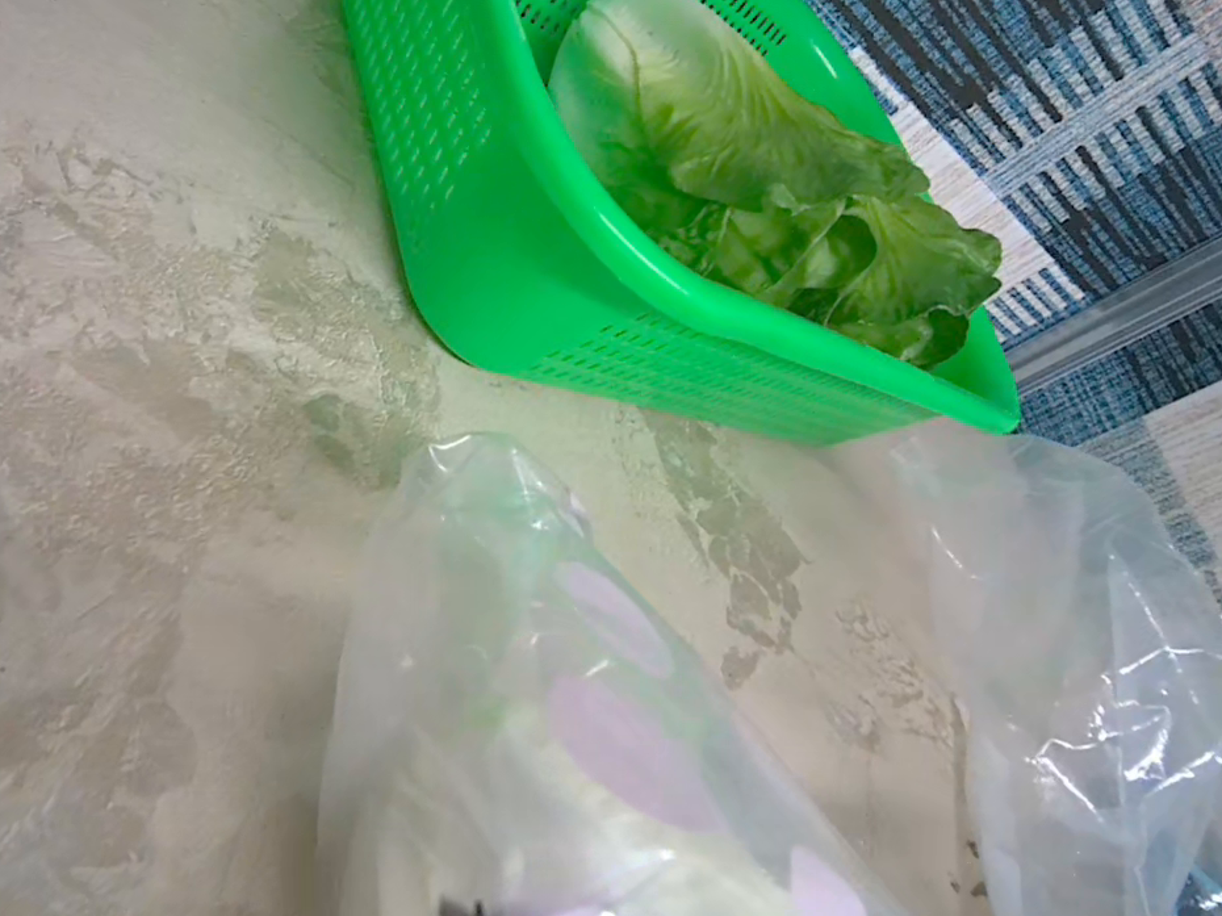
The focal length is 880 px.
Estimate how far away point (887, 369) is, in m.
0.33
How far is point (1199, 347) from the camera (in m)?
0.74
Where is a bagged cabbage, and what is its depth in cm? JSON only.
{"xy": [790, 206], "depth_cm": 33.8}
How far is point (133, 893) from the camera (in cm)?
17.6
